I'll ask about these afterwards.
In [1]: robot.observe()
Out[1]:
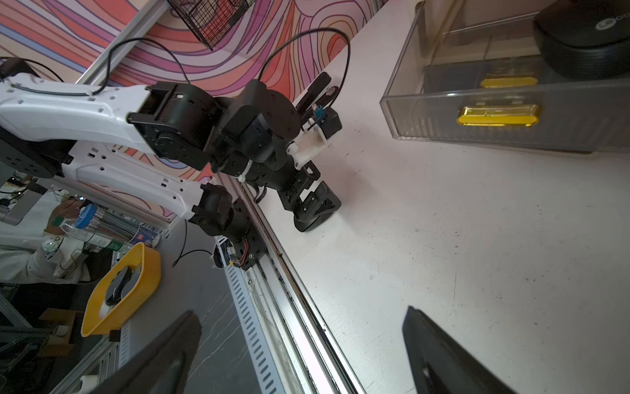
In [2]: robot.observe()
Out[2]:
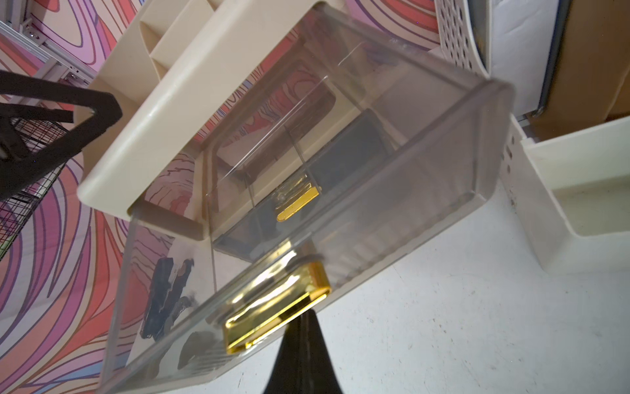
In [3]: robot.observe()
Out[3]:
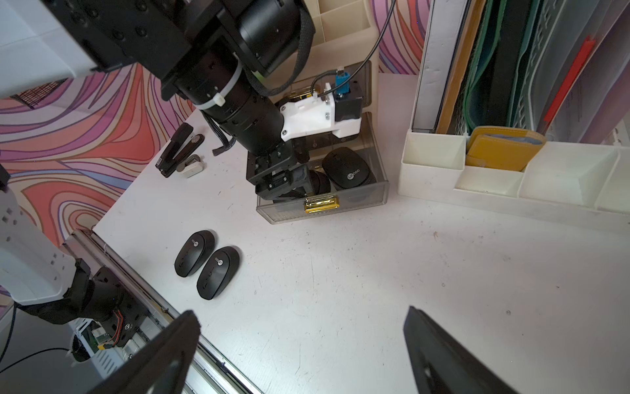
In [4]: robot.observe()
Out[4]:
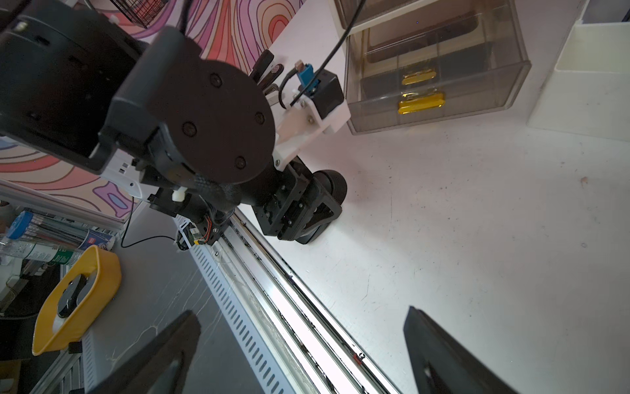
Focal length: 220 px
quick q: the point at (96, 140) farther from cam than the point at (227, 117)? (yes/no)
Yes.

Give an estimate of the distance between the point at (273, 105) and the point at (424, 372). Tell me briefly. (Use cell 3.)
It comes to 24.3cm.

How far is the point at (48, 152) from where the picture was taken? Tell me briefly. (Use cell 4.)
Approximately 12.6cm.

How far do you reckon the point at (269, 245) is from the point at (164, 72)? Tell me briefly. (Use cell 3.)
Approximately 33.5cm.

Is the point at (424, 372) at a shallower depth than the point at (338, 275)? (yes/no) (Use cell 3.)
Yes.

